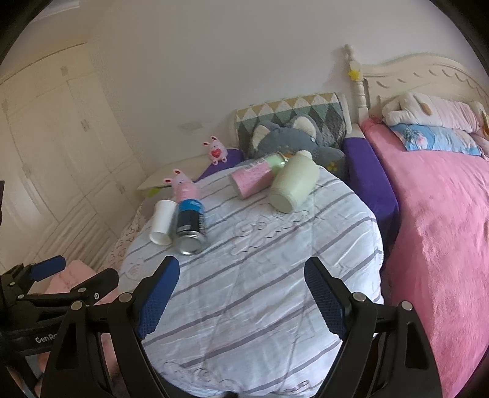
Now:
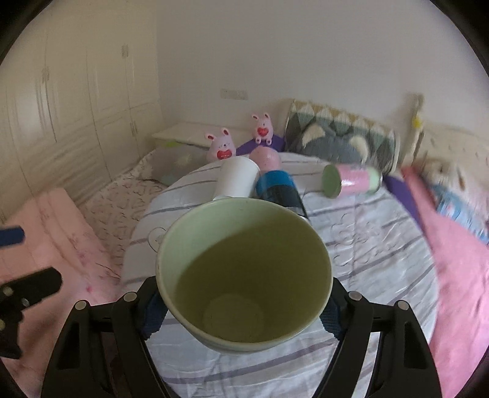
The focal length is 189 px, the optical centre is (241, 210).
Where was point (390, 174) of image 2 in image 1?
[347, 135]
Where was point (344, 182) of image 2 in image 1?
[241, 184]
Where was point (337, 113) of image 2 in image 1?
[277, 104]
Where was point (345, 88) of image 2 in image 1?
[275, 78]
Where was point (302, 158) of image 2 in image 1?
[228, 171]
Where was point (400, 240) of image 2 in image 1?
[312, 210]
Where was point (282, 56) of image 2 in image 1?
[211, 76]
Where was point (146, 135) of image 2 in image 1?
[134, 189]
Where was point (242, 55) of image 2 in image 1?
[180, 90]
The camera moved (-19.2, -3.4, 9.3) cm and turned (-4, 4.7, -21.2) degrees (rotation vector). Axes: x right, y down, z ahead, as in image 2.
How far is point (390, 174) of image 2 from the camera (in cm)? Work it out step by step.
Match in image 1: (347, 135)
Lens distortion: too large to triangulate
Estimated depth ≈ 75.5 cm
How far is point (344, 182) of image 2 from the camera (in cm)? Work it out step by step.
Match in image 1: (241, 184)
Lens distortion: too large to triangulate
Estimated depth ≈ 29.9 cm
